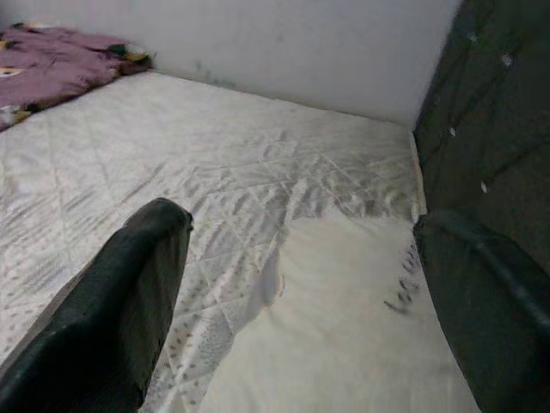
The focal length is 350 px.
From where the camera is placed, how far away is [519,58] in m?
0.569

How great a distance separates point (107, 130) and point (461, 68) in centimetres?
93.2

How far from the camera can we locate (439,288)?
0.300ft

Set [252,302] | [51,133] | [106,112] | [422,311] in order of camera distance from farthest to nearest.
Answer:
[106,112] → [51,133] → [252,302] → [422,311]

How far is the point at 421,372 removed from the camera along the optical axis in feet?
1.047

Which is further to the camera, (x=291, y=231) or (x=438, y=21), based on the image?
(x=438, y=21)

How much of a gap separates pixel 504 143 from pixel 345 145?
1.762 ft

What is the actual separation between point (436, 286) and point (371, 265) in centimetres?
35.5

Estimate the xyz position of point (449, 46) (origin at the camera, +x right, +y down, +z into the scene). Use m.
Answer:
(0.496, -0.444, 0.998)

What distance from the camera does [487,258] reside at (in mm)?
72

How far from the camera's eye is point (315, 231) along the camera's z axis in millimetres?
522

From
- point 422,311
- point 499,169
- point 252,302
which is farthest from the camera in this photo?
point 499,169

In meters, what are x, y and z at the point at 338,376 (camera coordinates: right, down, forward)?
(0.056, 0.156, 0.313)

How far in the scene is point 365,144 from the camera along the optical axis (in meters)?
1.080

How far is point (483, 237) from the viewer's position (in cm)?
7.8

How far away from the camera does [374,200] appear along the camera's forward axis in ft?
2.776

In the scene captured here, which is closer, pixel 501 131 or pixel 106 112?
pixel 501 131

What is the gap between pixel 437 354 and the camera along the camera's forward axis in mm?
337

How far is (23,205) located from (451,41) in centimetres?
113.5

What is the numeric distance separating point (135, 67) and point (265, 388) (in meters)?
1.355

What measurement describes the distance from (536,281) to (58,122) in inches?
45.19

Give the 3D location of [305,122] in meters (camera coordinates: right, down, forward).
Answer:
(0.098, -0.265, 1.162)

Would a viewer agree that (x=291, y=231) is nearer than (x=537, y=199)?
No
